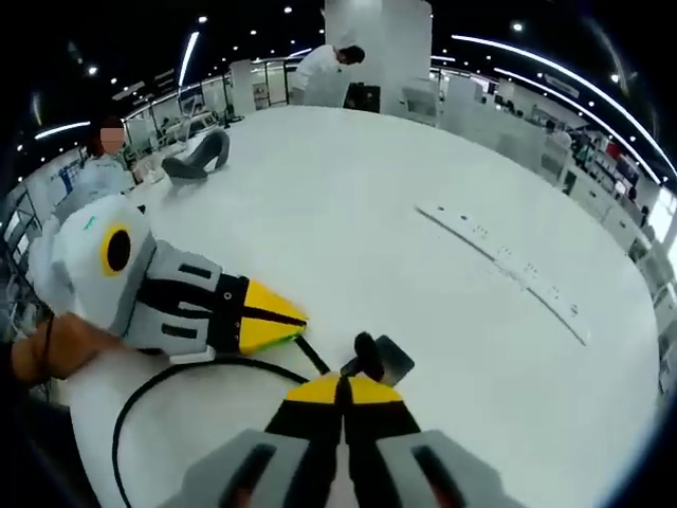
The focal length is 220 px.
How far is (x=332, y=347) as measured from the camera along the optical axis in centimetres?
16.6

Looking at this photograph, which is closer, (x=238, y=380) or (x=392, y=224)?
(x=238, y=380)

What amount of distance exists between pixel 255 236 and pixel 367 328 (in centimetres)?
17.6

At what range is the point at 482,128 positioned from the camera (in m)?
0.634

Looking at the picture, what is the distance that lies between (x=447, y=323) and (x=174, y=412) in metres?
0.250

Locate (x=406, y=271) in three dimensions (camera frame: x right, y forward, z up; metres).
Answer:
(0.066, 0.217, -0.002)

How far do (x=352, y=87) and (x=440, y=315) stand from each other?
9.242 feet

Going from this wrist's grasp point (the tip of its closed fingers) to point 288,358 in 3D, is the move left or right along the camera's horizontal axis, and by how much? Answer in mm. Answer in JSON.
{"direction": "left", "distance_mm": 52}

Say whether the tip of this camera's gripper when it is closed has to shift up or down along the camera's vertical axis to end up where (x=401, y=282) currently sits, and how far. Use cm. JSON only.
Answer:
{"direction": "up", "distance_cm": 4.3}

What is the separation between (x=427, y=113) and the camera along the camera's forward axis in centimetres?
187.7

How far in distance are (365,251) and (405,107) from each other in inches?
107.13

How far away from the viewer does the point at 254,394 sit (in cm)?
13.8

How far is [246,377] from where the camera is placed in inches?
5.79

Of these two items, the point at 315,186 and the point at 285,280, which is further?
the point at 315,186

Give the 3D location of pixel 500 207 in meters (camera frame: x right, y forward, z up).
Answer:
(0.286, 0.311, 0.110)

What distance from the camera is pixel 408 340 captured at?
0.550ft

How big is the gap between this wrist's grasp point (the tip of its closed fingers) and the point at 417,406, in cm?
6.1

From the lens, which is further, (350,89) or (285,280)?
(350,89)

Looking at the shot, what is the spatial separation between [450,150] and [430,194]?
34.3 centimetres

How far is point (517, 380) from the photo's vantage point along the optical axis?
0.129 meters

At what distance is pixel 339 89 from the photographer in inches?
43.35

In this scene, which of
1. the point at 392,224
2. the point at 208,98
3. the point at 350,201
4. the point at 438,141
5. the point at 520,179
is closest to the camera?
the point at 392,224

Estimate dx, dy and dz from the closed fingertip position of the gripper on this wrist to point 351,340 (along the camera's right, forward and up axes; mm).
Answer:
(-2, 42, 0)

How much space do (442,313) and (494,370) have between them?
0.238 ft

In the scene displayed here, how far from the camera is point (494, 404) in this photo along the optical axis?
0.120m

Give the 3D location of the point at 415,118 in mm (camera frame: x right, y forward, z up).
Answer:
(853, 2009, 1728)

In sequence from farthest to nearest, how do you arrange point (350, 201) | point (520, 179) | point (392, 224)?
point (520, 179) > point (350, 201) > point (392, 224)
